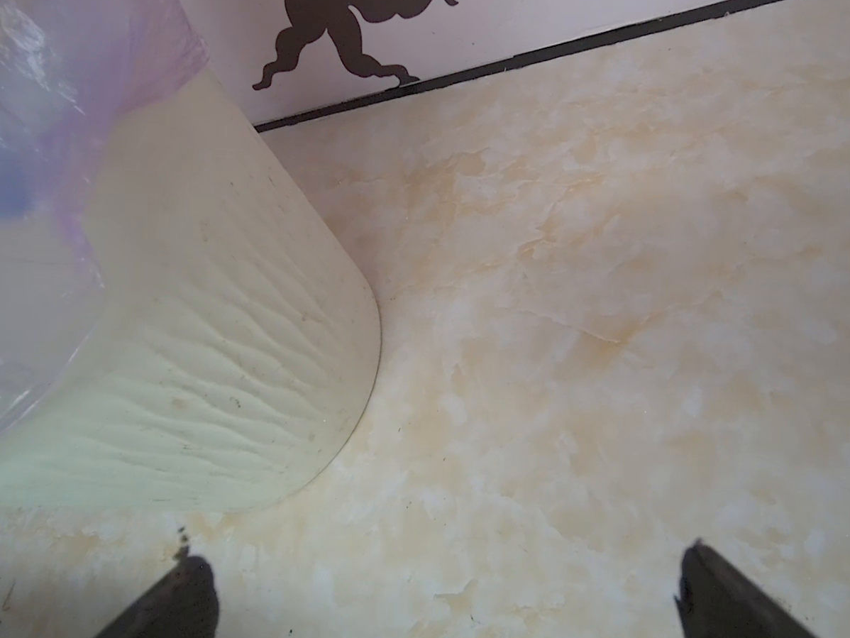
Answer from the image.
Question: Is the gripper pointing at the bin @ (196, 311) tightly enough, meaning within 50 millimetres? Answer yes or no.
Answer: no

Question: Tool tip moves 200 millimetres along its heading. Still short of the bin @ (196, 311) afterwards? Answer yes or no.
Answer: no

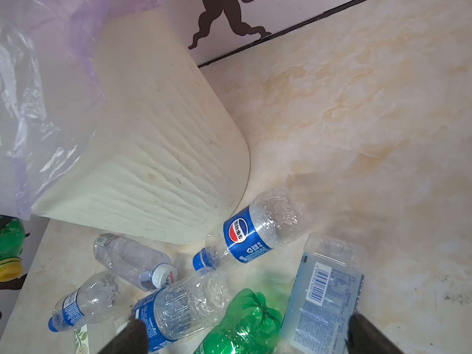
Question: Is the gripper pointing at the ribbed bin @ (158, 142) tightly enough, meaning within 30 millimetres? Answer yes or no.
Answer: no

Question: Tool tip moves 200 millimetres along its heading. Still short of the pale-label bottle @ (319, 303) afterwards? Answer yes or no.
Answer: no

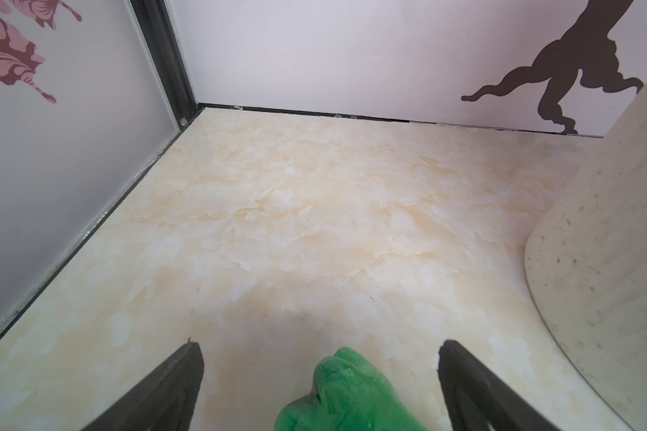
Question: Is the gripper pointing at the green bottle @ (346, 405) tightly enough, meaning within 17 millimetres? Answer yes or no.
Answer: no

